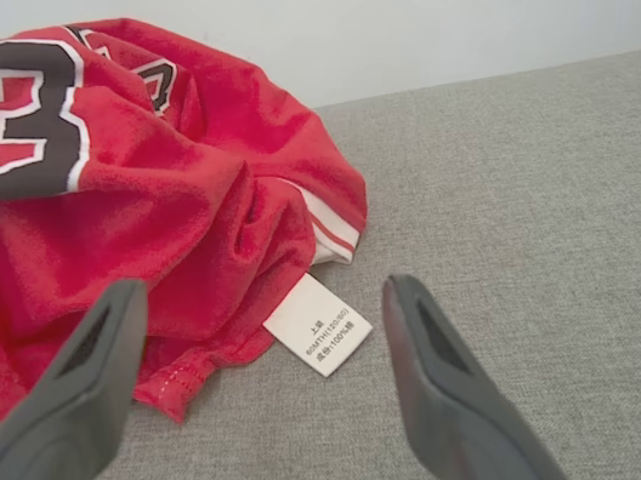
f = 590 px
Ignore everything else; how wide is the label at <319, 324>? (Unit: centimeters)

3.3cm

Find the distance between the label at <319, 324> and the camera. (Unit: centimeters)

22.2cm

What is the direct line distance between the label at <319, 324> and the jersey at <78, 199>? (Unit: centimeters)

9.6cm

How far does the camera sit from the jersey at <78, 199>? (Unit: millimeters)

190mm

